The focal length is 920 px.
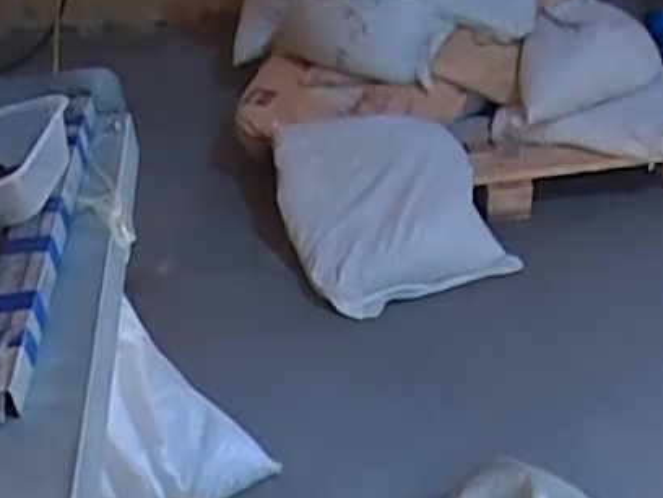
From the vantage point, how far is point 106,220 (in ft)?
2.018

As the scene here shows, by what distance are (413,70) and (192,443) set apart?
104.3 cm

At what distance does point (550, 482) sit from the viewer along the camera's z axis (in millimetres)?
1392

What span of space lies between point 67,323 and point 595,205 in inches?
68.32

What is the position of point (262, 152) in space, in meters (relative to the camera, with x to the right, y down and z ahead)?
(-0.149, -0.209, 1.998)

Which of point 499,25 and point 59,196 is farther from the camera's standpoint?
point 499,25

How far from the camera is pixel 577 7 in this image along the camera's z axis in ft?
7.083

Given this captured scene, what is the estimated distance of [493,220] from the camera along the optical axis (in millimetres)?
2063

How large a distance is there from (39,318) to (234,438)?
1.006 meters

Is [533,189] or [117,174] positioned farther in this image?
[533,189]

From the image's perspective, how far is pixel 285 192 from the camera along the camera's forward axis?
6.363 feet

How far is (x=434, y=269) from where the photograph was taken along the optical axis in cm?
191.6

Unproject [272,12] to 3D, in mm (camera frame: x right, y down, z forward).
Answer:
(-161, -646, 2530)

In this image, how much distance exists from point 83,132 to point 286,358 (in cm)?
116.5

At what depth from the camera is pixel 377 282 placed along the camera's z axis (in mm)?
1870

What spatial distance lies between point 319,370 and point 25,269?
129.7 centimetres

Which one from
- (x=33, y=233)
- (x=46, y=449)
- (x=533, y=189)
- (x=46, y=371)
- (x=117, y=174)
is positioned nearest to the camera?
(x=46, y=449)

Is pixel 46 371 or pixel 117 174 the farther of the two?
pixel 117 174

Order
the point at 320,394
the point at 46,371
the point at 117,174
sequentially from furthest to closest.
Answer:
the point at 320,394 > the point at 117,174 > the point at 46,371

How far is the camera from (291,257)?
6.265 feet

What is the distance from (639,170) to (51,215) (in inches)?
72.36

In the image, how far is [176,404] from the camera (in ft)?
4.760

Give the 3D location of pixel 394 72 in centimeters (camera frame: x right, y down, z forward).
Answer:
(14.3, -40.2, 210.3)
